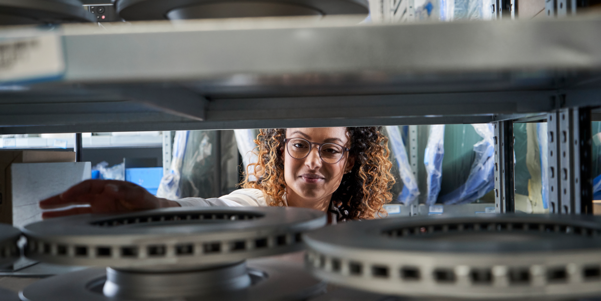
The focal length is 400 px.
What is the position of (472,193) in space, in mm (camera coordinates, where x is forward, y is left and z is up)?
(2455, -1065, -268)

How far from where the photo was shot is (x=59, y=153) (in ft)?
3.52

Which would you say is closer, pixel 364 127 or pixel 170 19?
pixel 170 19

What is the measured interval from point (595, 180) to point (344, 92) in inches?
93.6

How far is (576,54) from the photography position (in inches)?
11.8

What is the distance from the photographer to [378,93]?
76 cm

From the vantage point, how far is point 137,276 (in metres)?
0.49

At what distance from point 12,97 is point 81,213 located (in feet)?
0.78

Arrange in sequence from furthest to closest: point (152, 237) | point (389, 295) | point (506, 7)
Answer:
1. point (506, 7)
2. point (389, 295)
3. point (152, 237)

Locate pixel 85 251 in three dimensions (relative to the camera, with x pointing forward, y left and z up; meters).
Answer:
(0.41, 0.22, -0.10)

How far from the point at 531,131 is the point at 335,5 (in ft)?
7.63

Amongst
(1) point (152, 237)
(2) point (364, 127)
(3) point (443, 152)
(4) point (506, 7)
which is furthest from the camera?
(3) point (443, 152)

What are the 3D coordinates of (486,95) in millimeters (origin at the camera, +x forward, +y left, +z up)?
(748, -352, 103)

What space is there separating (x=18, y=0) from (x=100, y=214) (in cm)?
32

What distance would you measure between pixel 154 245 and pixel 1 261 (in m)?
0.19

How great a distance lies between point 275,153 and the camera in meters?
1.71

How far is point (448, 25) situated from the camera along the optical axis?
305 millimetres

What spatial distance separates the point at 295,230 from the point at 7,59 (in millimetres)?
312

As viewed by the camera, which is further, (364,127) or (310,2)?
(364,127)

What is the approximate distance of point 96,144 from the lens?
286 cm

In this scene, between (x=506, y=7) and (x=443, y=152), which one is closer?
(x=506, y=7)

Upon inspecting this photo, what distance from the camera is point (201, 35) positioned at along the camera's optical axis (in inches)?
12.2

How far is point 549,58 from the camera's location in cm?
30
